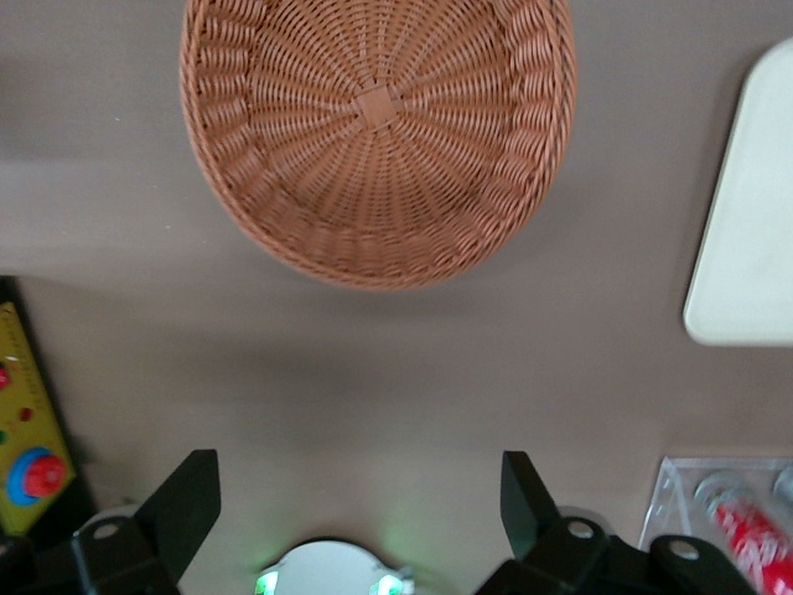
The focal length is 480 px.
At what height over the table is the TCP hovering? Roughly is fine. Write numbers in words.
Thirty-one centimetres
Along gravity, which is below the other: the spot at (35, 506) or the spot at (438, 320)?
The spot at (438, 320)
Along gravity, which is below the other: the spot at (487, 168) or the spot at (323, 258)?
The spot at (487, 168)
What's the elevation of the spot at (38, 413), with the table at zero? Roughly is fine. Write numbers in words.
Three centimetres
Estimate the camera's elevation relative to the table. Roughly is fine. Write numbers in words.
Forty-four centimetres
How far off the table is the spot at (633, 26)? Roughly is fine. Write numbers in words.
Zero centimetres
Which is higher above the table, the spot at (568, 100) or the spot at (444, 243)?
The spot at (568, 100)
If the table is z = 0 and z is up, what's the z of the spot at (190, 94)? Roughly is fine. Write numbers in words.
Six centimetres
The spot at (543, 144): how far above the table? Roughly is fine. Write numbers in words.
Five centimetres
